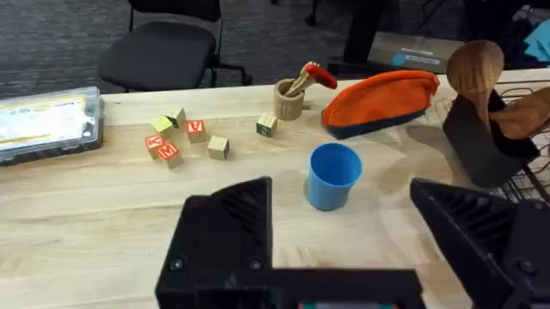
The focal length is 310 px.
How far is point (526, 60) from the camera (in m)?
1.922
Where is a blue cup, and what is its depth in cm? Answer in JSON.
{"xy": [333, 175], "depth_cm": 52.0}
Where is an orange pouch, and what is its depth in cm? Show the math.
Pixel: (377, 101)
Opposite edges: (322, 117), (438, 85)
Span in pixels = √((438 − 322)² + (117 − 85)²) = 120 px
Physical span ≈ 23.3 cm
Depth = focal length × physical span ÷ span in pixels = 310 × 23.3 ÷ 120 = 60.2 cm
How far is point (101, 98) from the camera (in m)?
0.648
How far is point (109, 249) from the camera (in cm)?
47.5
